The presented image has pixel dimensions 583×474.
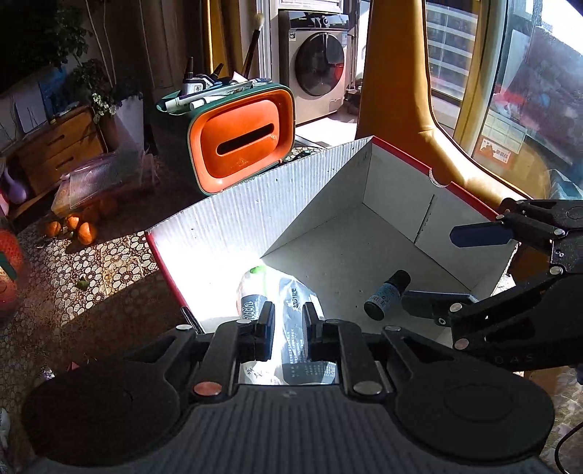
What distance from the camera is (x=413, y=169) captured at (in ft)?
0.899

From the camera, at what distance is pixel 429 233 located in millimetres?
296

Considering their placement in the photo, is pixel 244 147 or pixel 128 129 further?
pixel 128 129

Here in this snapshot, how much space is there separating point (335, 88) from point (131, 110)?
1.436 metres

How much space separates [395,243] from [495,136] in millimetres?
1982

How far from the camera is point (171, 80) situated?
4.025 feet

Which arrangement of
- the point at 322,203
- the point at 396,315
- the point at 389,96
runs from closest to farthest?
the point at 396,315
the point at 322,203
the point at 389,96

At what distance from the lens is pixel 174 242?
0.726 ft

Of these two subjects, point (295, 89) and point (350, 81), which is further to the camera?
point (350, 81)

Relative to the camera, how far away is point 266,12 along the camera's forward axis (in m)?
1.071

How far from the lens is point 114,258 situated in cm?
32.1

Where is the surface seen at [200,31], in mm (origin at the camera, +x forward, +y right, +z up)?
(1028, -446, 1078)

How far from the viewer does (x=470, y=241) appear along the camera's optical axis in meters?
0.180

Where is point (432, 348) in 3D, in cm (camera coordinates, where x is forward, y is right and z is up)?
(7.5, 4.7, -3.4)

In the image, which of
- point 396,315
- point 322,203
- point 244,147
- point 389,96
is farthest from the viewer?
point 389,96

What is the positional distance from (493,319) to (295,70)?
1.741 m

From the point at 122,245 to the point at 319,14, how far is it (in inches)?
71.46

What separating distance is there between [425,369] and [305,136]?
171.8 cm

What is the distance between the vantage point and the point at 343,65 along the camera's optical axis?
1.724m

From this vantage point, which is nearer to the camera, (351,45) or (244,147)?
(244,147)

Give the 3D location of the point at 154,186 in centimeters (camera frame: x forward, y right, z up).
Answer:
(41.9, -22.8, 9.6)

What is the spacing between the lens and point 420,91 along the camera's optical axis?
0.469m

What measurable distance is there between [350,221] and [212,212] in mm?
191
